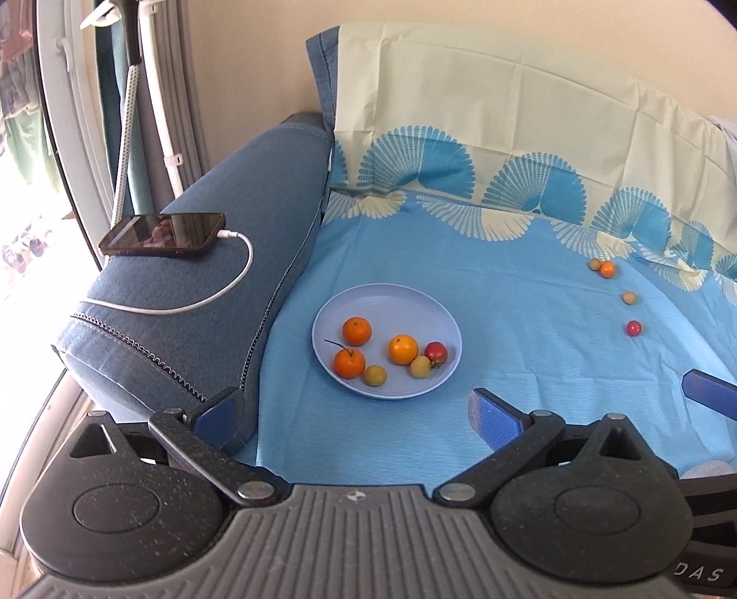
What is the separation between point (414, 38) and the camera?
556mm

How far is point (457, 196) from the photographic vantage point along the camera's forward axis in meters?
0.735

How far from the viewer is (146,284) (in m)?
0.301

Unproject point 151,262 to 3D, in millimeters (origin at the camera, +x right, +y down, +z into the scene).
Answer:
(-226, -51, 322)

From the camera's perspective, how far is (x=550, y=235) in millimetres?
675

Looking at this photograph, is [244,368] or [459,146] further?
[459,146]

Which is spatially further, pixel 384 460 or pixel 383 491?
pixel 384 460

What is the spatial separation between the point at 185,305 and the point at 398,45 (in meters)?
0.668

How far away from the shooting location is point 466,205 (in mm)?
726

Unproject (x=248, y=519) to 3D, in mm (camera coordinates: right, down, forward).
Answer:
(-20, 38, 51)

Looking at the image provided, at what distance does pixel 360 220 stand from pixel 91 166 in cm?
86.3

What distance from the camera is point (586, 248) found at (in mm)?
651

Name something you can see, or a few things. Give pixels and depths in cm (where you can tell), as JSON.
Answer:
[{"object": "white cable", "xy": [184, 308]}, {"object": "plate", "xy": [415, 300], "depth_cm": 50.6}, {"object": "red tomato", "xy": [634, 327], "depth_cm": 47.5}, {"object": "small orange", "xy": [607, 269], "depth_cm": 57.6}, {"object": "blue sheet", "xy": [530, 332], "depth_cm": 49.1}, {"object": "phone", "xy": [164, 233], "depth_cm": 34.5}]

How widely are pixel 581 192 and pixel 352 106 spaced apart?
1.881ft

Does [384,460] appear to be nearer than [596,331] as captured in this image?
Yes

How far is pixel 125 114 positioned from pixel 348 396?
729 mm

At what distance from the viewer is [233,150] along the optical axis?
966 millimetres

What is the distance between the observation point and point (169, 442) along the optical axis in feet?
0.245
